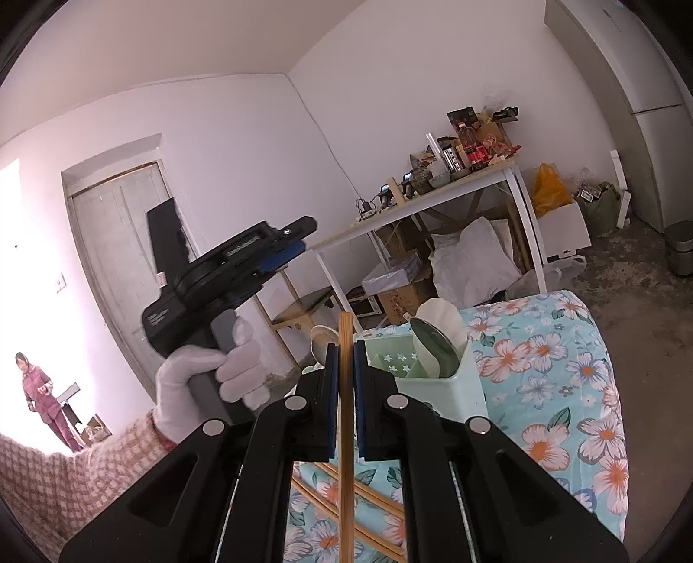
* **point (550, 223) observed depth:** 4.1 feet
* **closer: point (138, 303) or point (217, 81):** Point (138, 303)
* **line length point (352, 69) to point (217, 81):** 4.4 feet
